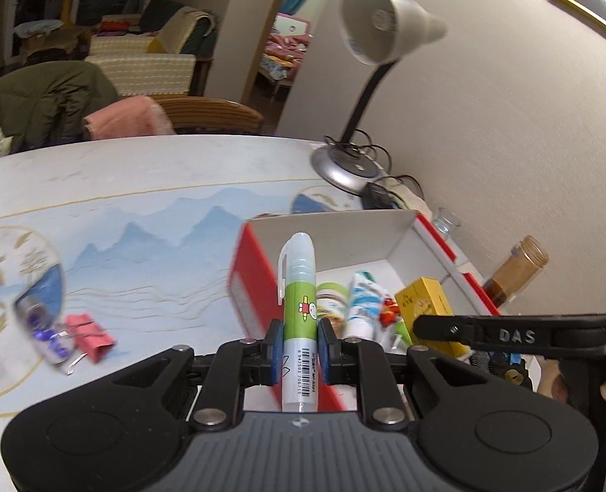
Along the camera's viewing axis, the spot at (319, 90) is 100.9 centimetres out.
Along the camera's viewing axis, the spot at (363, 369) is 8.2 centimetres out.
Along the camera's viewing axis, the spot at (438, 382) is 7.0 centimetres out.
